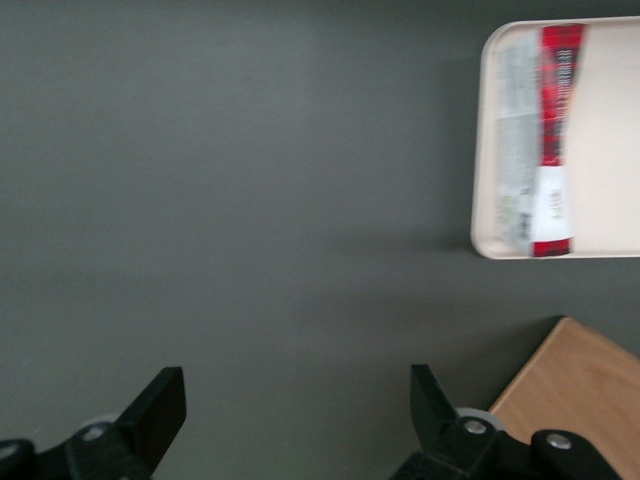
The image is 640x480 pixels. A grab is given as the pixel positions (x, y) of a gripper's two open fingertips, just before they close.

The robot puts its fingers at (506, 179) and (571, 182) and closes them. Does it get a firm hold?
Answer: Yes

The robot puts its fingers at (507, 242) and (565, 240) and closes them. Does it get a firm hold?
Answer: No

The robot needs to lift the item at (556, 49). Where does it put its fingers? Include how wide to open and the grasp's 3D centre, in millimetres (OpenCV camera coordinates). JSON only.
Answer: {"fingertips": [[503, 157], [569, 139]], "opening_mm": 71, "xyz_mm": [232, -105, 419]}

